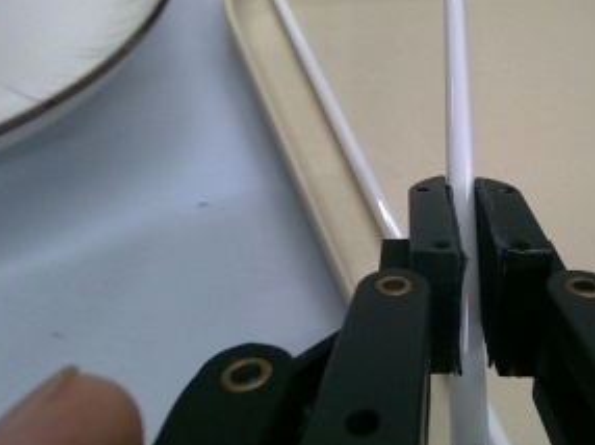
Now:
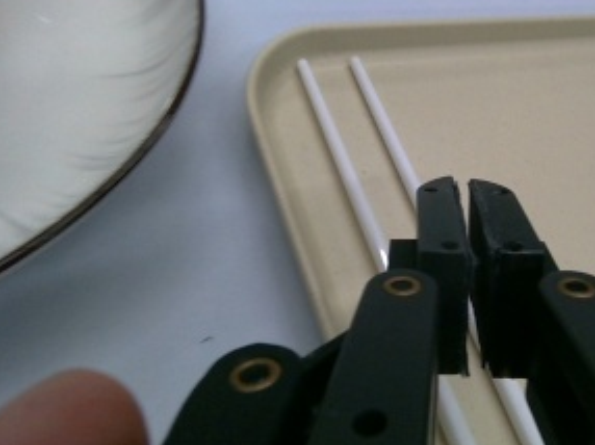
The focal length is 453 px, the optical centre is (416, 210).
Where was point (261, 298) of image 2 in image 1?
[247, 177]
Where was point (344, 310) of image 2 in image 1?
[320, 185]
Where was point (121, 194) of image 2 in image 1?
[117, 89]
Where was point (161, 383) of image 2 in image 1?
[167, 239]
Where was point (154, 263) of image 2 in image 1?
[152, 145]
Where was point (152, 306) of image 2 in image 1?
[154, 180]
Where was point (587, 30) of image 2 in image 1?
out of view
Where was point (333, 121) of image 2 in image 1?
[303, 33]
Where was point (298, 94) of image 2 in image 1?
[270, 8]
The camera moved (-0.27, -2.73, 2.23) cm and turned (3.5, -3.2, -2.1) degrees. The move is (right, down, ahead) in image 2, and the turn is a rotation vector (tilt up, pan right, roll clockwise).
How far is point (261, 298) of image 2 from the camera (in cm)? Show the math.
Same point in image 1: (247, 177)
Lens distortion: small
With the camera's turn undone = (247, 177) rotated by (-3.5, 3.2, 2.1) degrees = (276, 200)
Disparity in y = 200 - 298 = -98 px
Pixels from centre = 200 - 210 = -10 px
Depth = (focal length * move down - pixels from centre * move ahead) / disparity = (453 * (-2.73) - (-10) * 2.23) / (-98) = (-1236.69 - (-22.3)) / (-98) = -1214.39 / (-98) = 12.4 cm
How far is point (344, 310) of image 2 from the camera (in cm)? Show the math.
Same point in image 1: (320, 185)
Lens distortion: small
With the camera's turn undone = (320, 185) rotated by (-3.5, 3.2, 2.1) degrees = (347, 210)
Disparity in y = 210 - 310 = -100 px
Pixels from centre = 210 - 210 = 0 px
Depth = (focal length * move down - pixels from centre * move ahead) / disparity = (453 * (-2.73) - 0 * 2.23) / (-100) = (-1236.69 - 0) / (-100) = -1236.69 / (-100) = 12.4 cm
